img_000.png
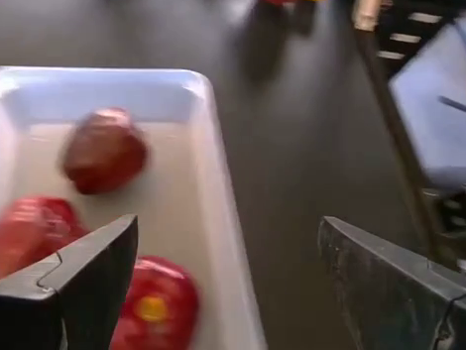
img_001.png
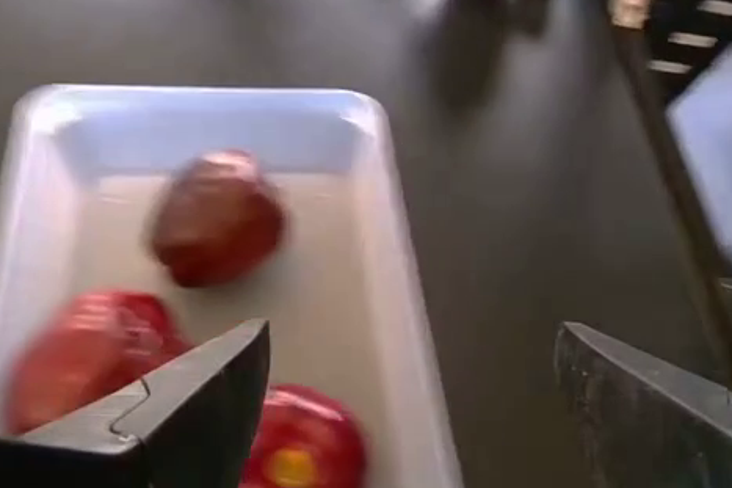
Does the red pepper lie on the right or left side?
left
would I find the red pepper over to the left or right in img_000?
left
